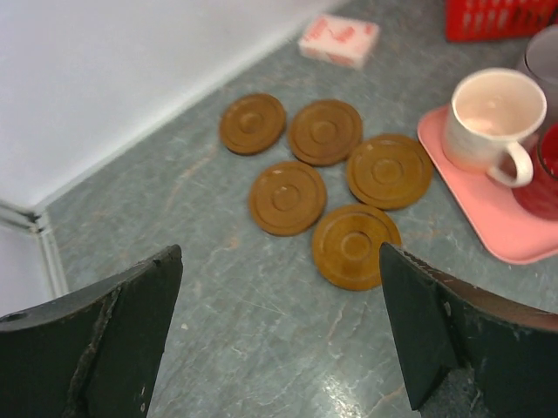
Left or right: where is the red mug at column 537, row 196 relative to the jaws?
right
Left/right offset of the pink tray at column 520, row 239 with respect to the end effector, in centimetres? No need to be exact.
27 right
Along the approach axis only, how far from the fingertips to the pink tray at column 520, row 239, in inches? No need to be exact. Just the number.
6
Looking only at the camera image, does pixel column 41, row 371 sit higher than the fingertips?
no
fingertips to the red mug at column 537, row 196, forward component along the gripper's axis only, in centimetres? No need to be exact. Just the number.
16
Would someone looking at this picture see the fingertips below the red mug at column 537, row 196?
yes
